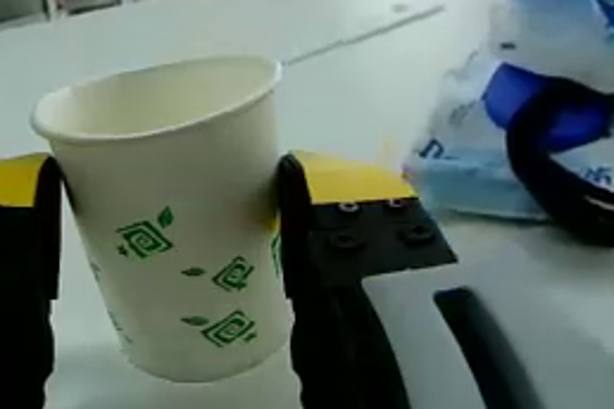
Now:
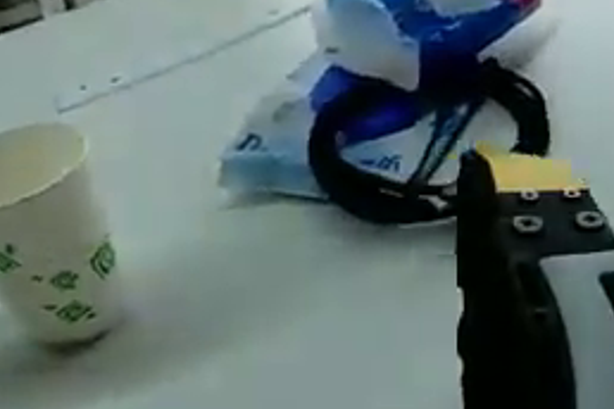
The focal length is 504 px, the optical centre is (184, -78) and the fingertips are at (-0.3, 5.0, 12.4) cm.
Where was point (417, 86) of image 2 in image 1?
out of view
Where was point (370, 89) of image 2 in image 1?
[560, 90]
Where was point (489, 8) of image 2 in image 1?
out of view
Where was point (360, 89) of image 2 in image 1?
[549, 90]
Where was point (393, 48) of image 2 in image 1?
[593, 42]
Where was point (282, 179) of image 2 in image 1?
[471, 195]
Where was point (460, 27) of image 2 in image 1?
out of view
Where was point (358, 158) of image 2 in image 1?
[571, 168]
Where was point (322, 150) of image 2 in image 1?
[528, 158]
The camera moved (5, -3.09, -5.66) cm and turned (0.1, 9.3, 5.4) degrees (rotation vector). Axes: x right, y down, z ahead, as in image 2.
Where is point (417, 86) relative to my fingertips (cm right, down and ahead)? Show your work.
In image 1: out of view, so can't triangulate
Depth by eye ≈ 25.0 cm
Right of the camera ≈ 13.1 cm
Down from the camera ≈ 9.2 cm
From the fingertips = (right, down, depth) − fingertips = (13.1, 9.2, 25.0) − (-0.3, 5.0, 12.4) = (13.4, 4.2, 12.6) cm
Between the fingers? no
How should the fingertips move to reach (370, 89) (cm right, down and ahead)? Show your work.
In image 1: (560, 90)
Lens distortion: too large to triangulate
Depth by eye ≈ 27.1 cm
Right of the camera ≈ 11.0 cm
Down from the camera ≈ 9.8 cm
From the fingertips = (right, down, depth) − fingertips = (11.0, 9.8, 27.1) − (-0.3, 5.0, 12.4) = (11.3, 4.8, 14.7) cm
Between the fingers? no
